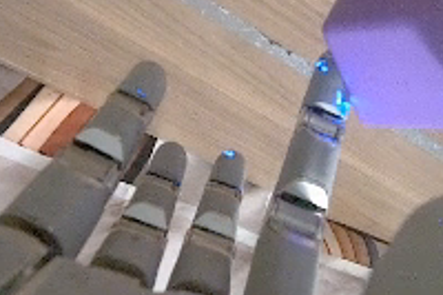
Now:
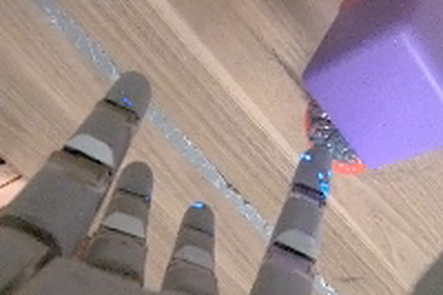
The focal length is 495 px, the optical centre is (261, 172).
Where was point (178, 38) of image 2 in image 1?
out of view
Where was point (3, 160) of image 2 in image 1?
[42, 84]
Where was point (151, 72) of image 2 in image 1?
out of view
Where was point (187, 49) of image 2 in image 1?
out of view
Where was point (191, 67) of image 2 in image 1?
out of view
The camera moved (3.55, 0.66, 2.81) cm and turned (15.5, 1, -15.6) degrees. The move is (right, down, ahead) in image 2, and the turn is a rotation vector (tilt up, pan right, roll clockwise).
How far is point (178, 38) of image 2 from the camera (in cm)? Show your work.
Match in image 1: out of view, so can't triangulate
Depth ≈ 29.0 cm
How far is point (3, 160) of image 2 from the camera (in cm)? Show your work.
Match in image 1: (42, 84)
Lens distortion: small, but non-square pixels can throw off triangulation
Depth ≈ 52.0 cm
